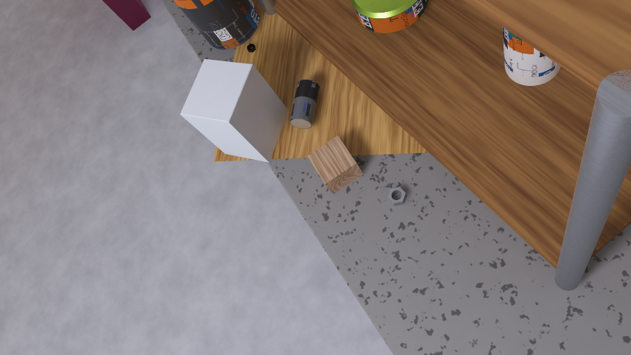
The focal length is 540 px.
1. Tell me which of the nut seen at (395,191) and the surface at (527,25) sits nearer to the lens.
surface at (527,25)
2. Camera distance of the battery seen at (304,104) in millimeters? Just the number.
600
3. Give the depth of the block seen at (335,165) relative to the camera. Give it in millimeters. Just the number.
552
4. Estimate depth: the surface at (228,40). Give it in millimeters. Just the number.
681
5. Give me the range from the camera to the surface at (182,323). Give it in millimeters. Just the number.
1256
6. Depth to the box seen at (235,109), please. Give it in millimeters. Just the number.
537
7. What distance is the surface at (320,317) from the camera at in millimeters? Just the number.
1150
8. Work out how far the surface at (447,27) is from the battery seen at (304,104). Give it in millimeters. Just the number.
178
